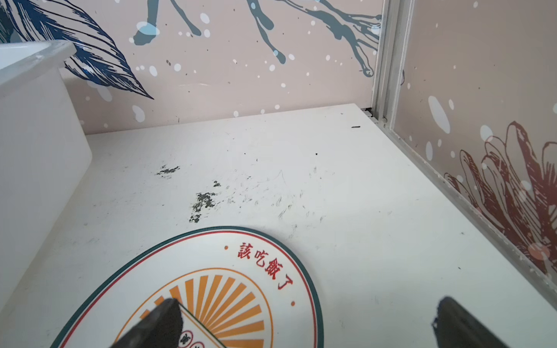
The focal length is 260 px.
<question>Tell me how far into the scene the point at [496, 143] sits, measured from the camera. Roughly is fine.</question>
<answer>27 cm.</answer>
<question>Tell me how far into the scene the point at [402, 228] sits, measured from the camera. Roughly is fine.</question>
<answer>26 cm.</answer>
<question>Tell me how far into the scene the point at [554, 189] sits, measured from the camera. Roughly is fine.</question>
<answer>22 cm.</answer>
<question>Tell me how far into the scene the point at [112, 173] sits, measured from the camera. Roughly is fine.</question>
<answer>38 cm.</answer>
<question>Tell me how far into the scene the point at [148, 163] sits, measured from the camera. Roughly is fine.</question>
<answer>39 cm.</answer>
